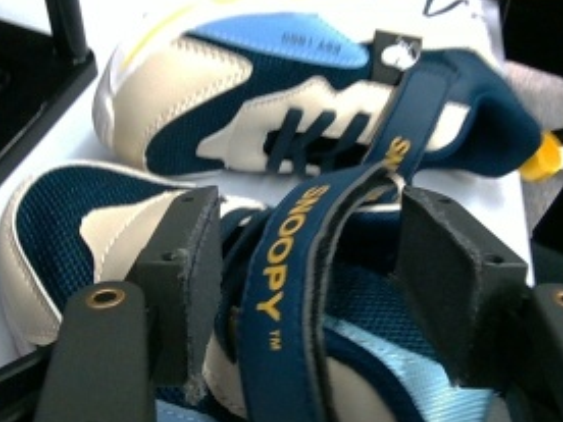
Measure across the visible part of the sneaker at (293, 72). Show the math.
Physical size ≈ 17.5 cm
Edge pixels: (105, 72), (498, 72)
Size in the image = 498 − 105 = 393 px
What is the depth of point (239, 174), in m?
0.230
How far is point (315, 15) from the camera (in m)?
0.178
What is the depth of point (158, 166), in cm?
18.4
